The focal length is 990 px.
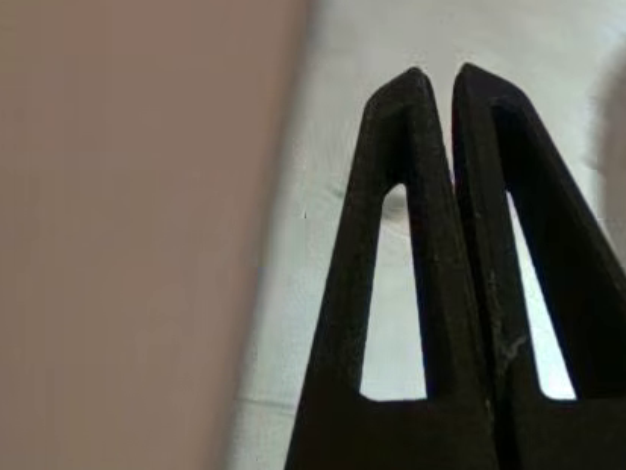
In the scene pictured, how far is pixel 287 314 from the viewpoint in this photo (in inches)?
30.33

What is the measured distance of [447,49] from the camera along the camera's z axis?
83.9 cm

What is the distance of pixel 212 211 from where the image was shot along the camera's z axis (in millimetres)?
638

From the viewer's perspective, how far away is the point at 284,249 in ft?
2.584

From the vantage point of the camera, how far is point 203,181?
0.615m

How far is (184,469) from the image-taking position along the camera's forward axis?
2.143ft

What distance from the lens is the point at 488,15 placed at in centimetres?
85.1

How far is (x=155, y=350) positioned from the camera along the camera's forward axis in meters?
0.570

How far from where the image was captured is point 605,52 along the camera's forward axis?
0.823 metres
